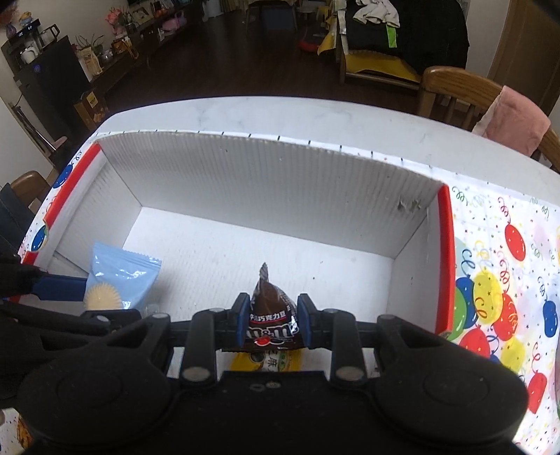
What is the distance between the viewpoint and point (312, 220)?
0.209 m

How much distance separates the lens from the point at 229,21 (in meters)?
2.707

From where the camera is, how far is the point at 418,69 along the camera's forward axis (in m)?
1.208

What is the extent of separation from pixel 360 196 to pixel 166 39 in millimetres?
3488

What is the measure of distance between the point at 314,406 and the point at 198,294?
191 millimetres

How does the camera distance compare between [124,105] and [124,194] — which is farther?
[124,105]

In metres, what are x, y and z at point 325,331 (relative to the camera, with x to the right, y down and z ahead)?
(0.020, 0.037, 0.098)

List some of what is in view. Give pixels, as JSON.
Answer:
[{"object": "pink cloth", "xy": [508, 115]}]

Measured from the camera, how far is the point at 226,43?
219.5 cm

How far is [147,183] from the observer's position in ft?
0.756

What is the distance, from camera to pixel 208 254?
239 millimetres

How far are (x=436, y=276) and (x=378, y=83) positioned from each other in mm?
1926

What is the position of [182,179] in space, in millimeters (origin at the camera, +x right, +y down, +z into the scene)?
(-79, -50, 211)

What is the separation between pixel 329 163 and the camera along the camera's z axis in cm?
15.4

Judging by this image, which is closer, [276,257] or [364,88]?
[276,257]

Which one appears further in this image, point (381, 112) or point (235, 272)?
point (381, 112)

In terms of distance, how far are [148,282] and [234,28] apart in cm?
357.5

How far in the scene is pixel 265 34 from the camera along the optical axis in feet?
7.334
